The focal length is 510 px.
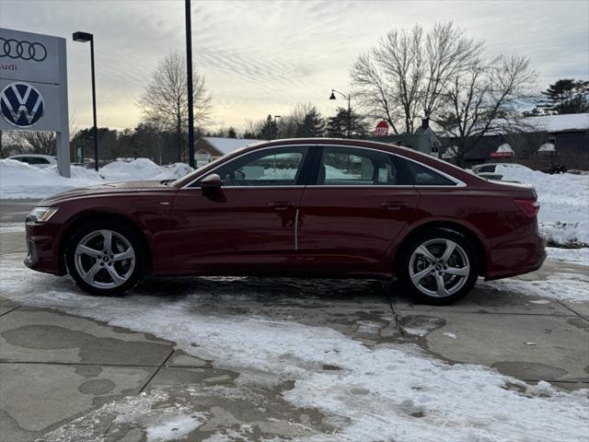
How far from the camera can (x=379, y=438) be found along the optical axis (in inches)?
103

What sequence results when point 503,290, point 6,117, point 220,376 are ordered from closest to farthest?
point 220,376
point 503,290
point 6,117

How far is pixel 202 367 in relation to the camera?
11.3ft

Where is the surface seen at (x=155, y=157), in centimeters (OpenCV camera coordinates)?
(-1760, -801, 6531)

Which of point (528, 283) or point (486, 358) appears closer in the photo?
point (486, 358)

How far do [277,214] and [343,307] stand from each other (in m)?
1.08

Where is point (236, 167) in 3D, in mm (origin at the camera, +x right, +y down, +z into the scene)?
(-555, -519, 4957)

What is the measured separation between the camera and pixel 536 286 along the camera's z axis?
18.9 ft

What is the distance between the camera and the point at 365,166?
16.3 feet

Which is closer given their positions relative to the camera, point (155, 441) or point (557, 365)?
point (155, 441)

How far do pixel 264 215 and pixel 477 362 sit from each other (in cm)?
224

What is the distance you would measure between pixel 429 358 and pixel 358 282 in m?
2.22

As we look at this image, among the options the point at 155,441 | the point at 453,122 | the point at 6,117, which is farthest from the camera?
the point at 453,122

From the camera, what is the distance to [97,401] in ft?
9.82

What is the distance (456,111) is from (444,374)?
150 feet

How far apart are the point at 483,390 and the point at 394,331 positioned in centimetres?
107

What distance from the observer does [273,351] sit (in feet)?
12.2

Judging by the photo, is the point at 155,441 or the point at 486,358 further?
the point at 486,358

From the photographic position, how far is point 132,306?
4750 millimetres

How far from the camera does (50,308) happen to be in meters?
4.70

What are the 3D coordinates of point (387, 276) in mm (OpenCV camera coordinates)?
(895, 533, 4922)

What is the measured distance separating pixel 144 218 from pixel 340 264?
1.91 metres

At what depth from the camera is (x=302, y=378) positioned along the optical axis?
10.9ft
